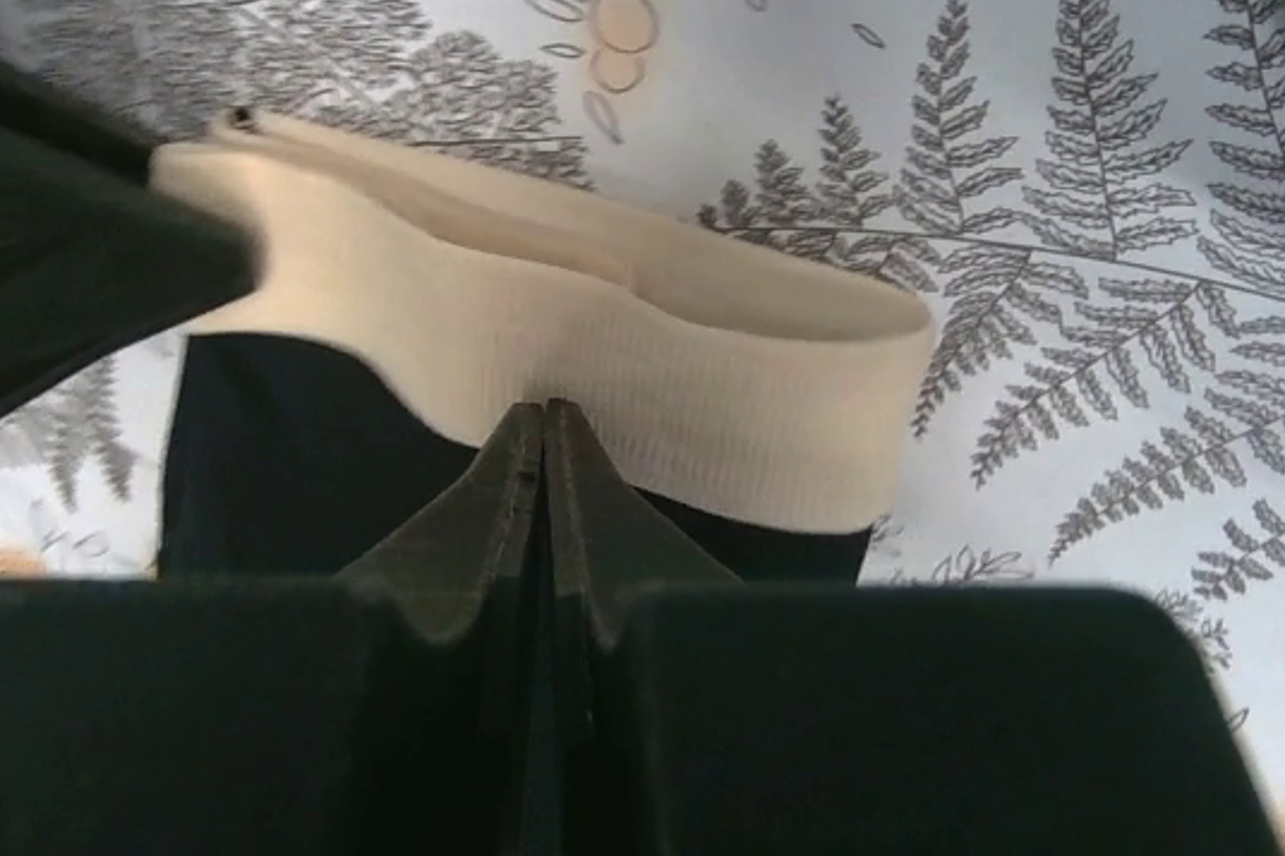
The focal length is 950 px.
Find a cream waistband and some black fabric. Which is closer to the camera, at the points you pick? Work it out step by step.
Cream waistband: pixel (739, 375), depth: about 14.8 cm
Black fabric: pixel (298, 461), depth: about 18.8 cm
Comparison: 14.8 < 18.8
Closer: cream waistband
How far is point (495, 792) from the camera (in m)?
0.064
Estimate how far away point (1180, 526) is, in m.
0.147
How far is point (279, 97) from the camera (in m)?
0.174
